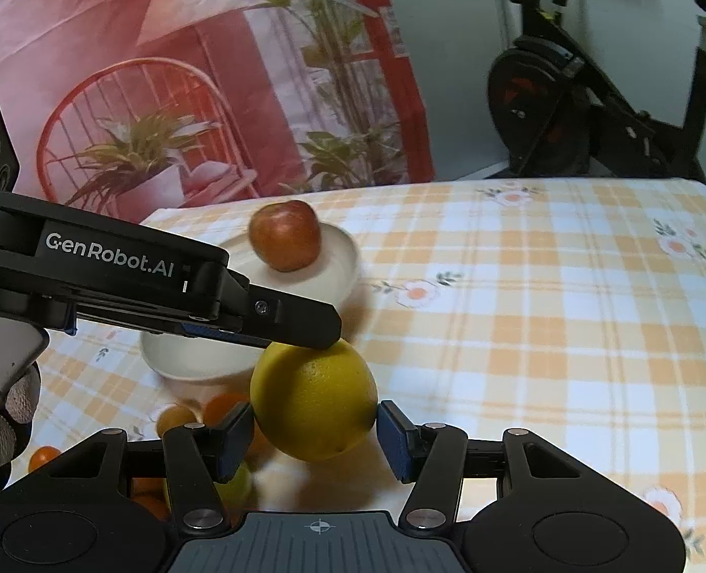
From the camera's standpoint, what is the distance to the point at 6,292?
3.37 inches

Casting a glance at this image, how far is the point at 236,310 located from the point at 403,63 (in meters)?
0.967

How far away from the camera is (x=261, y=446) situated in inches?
8.17

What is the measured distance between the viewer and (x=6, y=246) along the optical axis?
0.199 feet

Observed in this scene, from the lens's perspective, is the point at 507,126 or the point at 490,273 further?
the point at 507,126

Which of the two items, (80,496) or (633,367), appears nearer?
(80,496)

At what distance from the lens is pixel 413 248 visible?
326 millimetres

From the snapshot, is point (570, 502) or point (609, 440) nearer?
point (570, 502)

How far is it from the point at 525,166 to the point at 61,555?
1502mm

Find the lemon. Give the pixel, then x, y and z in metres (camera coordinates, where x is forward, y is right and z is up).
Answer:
(315, 401), at (0.125, -0.012, -0.039)

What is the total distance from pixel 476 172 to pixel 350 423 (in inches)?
60.48

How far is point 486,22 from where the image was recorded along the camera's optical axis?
116.2 cm

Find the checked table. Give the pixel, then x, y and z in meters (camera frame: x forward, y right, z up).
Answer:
(561, 320), at (0.220, 0.137, -0.019)

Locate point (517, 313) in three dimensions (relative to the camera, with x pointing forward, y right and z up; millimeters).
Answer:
(236, 110, -16)

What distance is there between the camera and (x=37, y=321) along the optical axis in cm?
9.5

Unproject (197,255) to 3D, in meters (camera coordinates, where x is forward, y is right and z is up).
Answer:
(0.090, -0.039, 0.008)

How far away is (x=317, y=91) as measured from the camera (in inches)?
30.85

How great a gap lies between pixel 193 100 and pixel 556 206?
2.189ft

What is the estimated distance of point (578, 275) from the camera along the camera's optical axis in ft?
0.805
